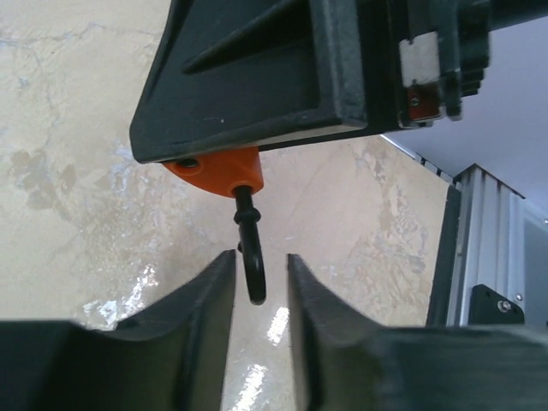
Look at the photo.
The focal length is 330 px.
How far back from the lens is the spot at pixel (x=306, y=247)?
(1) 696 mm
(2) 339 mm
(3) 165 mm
2

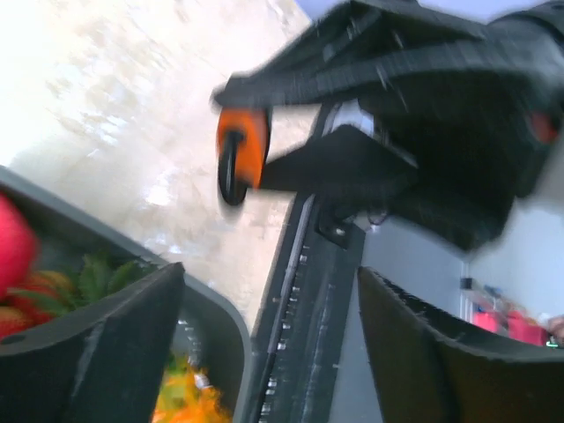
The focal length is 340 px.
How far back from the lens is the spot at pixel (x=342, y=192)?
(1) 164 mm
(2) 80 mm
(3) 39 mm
1

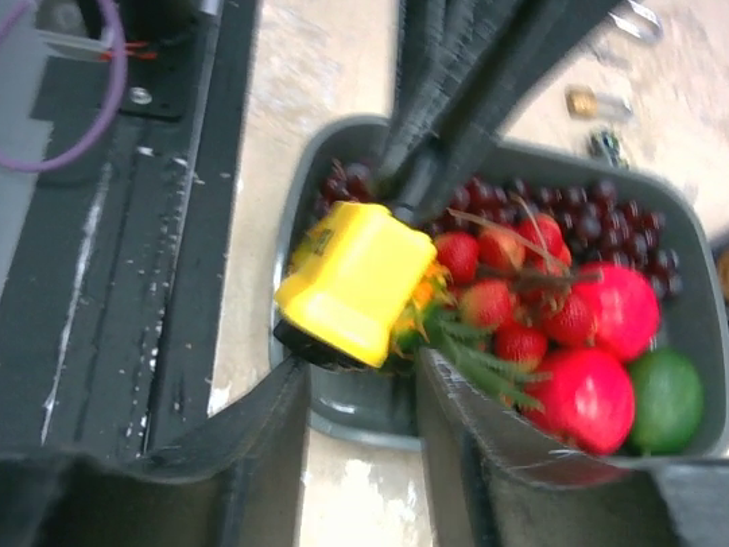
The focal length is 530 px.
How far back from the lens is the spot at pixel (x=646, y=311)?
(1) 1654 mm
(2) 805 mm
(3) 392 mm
3

